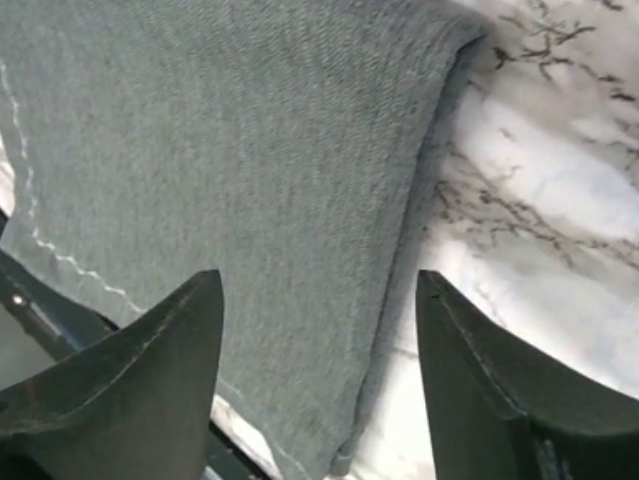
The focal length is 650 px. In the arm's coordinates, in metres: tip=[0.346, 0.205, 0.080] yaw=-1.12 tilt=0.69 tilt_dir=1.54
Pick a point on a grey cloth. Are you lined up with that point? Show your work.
Grey cloth: at (219, 96)
Spot straight below the gripper: (449, 173)
Offset right in the picture ≈ -0.093 m
Offset up in the picture ≈ 0.001 m
Picture right, in the arm's axes = (cos(yaw), sin(yaw)) = (cos(-1.12), sin(-1.12)) = (0.436, -0.900)
Picture up, in the arm's axes = (-sin(yaw), cos(yaw)) = (0.900, 0.436)
Move = offset right * picture right + offset up * picture up = -0.093 * (0.436, -0.900) + 0.001 * (0.900, 0.436) = (-0.040, 0.084) m
New position = tip + move = (0.346, 0.205) + (-0.040, 0.084) = (0.306, 0.289) m
Length of the move = sqrt((-0.040)^2 + 0.084^2) = 0.093 m
Lined up (within 0.02 m)? 0.093 >= 0.02, so no
